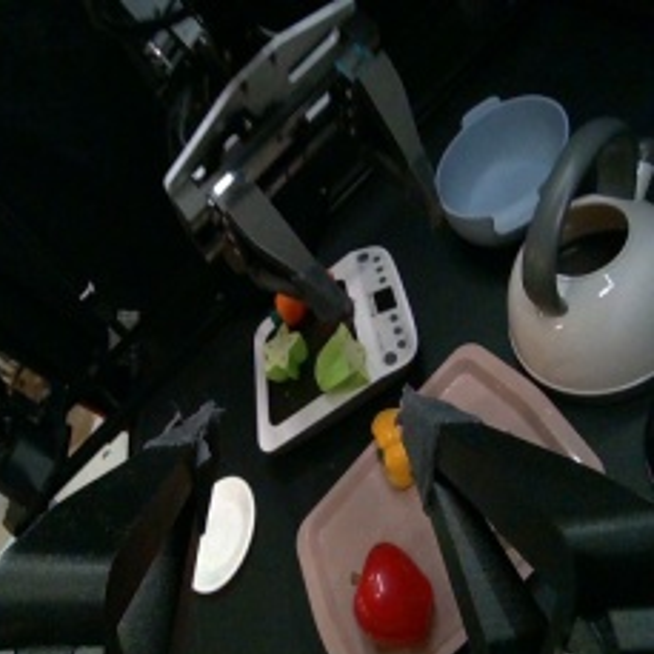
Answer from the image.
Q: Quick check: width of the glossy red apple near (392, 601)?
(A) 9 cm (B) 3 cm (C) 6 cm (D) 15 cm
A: (C)
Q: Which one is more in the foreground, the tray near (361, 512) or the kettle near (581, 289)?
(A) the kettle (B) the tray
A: (A)
